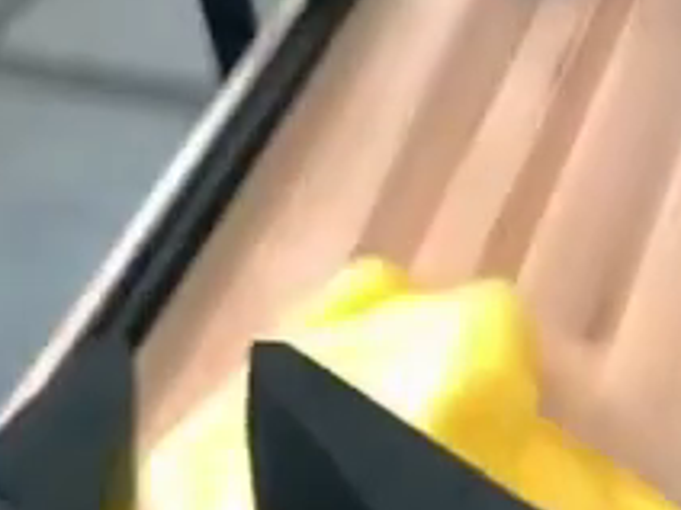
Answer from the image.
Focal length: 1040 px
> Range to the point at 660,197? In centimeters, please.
48.8
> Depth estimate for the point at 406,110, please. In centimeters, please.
54.8
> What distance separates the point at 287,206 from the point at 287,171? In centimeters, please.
2.4
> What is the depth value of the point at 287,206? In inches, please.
20.3
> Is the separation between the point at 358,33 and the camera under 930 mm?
Yes
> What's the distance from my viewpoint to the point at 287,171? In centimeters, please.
53.2
